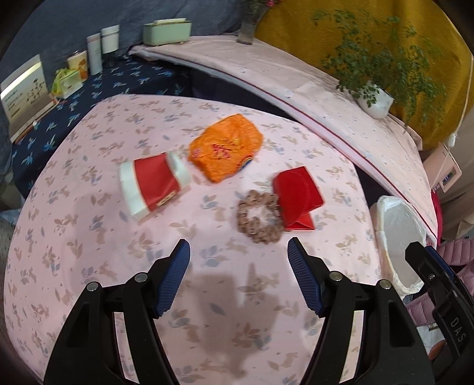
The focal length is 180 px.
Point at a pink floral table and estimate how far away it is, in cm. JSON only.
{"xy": [89, 237], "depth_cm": 17.7}
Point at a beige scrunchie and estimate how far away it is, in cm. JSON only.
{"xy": [258, 218], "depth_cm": 22.7}
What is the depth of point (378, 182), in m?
0.36
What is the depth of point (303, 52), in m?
0.78
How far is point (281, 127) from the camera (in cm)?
37.9
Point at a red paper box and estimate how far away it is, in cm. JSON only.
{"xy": [296, 197], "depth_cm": 22.9}
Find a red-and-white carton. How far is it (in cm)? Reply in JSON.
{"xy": [153, 185], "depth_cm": 20.1}
